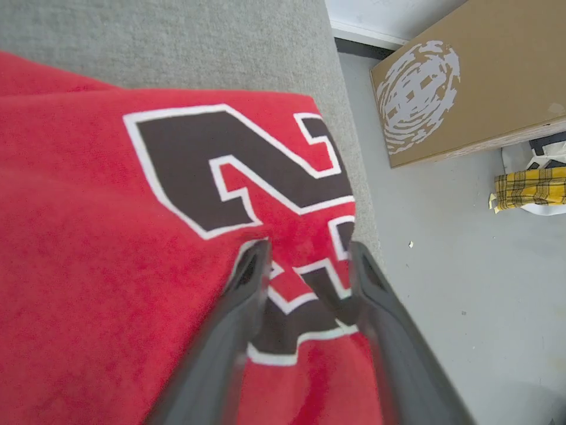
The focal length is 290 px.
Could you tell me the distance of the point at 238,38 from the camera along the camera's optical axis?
134 millimetres

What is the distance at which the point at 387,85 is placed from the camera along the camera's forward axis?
2.088 ft

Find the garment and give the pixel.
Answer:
(81, 265)

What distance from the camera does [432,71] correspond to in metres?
0.538

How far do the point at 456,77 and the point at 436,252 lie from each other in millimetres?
418

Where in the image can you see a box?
(512,76)

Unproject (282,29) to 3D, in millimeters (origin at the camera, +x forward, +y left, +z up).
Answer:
(150, 0, 95)

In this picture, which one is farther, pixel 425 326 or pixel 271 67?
pixel 425 326

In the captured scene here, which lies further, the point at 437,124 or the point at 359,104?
the point at 359,104

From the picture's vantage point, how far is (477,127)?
47.7cm

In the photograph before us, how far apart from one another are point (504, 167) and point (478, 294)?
43.5 centimetres

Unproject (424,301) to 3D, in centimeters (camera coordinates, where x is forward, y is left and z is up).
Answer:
(67.5, -34.3, -21.7)

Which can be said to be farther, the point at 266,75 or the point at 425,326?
the point at 425,326

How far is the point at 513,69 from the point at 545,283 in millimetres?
967

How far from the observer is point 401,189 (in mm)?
677

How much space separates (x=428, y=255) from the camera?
0.697 meters

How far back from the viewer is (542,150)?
76.3 centimetres

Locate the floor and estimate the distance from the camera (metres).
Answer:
(464, 307), 0.744 metres

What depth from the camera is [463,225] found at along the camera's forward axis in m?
0.776

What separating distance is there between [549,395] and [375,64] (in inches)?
50.13
